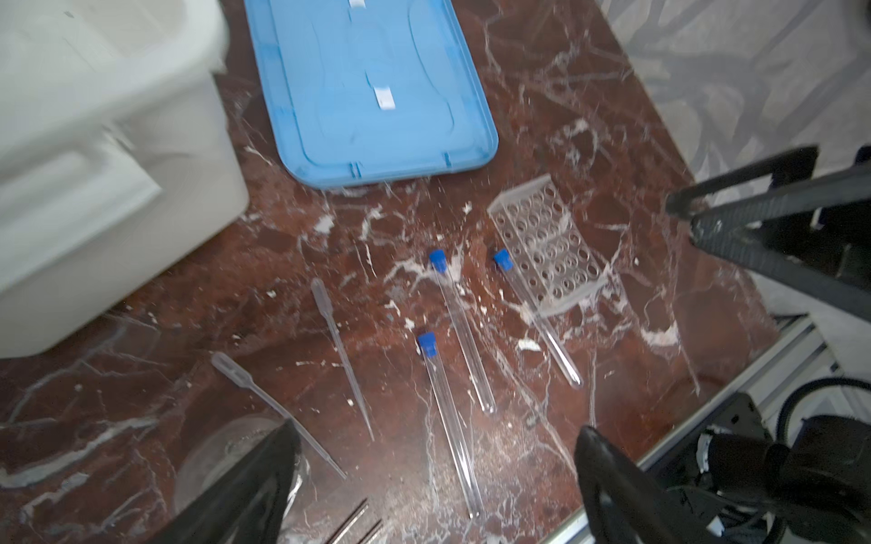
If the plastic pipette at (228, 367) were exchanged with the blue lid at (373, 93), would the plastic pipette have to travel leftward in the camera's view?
no
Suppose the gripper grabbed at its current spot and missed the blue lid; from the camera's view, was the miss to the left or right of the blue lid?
right
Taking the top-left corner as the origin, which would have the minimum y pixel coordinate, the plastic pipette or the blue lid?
the blue lid
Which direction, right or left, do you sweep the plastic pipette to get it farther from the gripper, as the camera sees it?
left
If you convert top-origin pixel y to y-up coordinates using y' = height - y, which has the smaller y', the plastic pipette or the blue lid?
the plastic pipette
